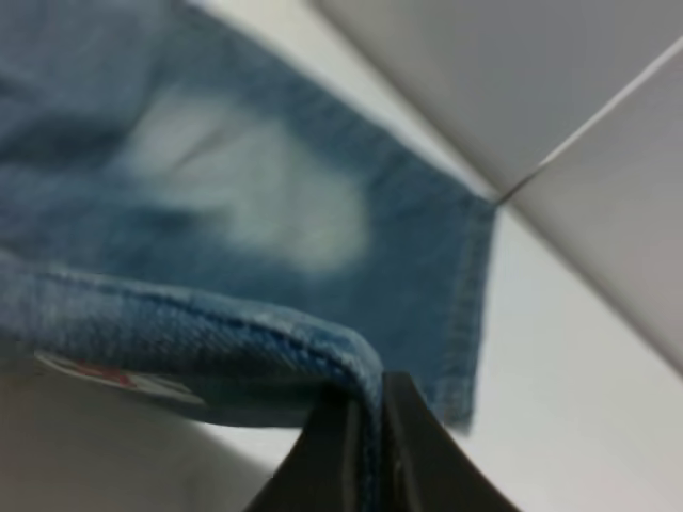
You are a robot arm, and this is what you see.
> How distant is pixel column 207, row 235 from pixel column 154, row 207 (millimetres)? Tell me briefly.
Close to 34 millimeters.
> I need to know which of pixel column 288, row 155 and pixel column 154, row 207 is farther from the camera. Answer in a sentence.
That's pixel column 288, row 155.
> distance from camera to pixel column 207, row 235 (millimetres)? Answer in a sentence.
Its depth is about 387 millimeters.
